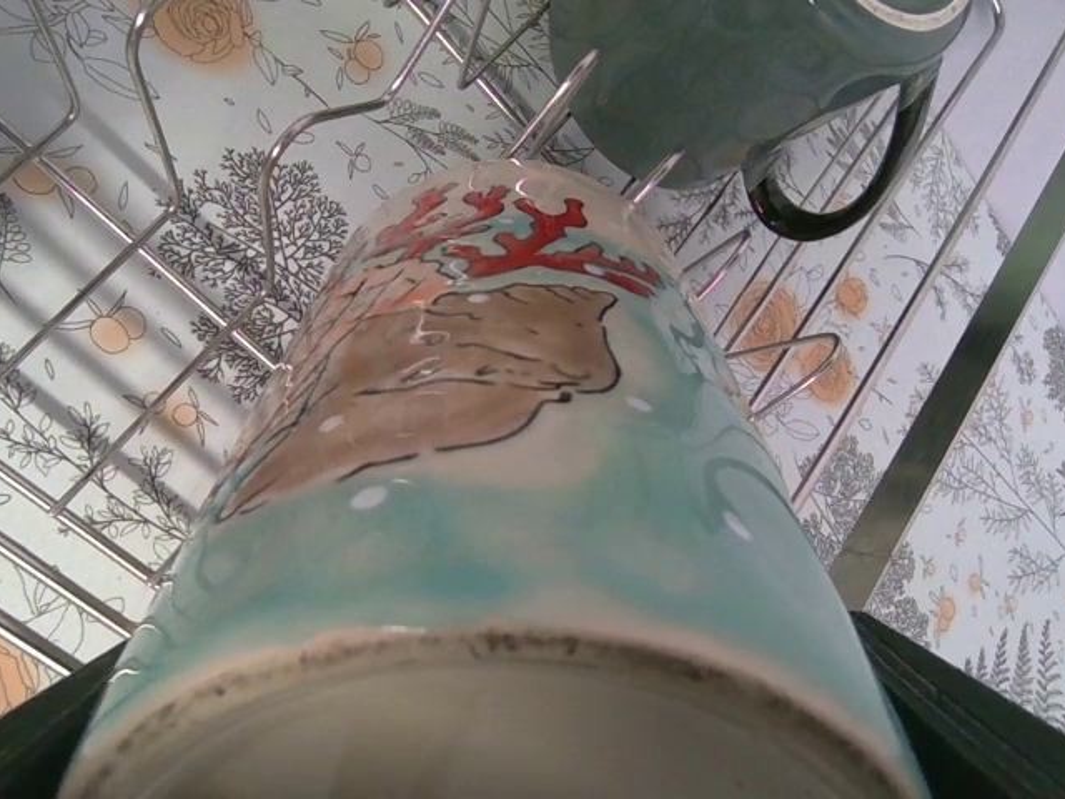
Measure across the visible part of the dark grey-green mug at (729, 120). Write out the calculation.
True size ≈ 10.1 cm
Opposite edges: (576, 120), (924, 120)
Size in the image = 924 - 576 = 348 px
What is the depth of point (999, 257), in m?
0.373
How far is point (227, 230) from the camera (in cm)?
21.5
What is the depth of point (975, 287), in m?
0.364
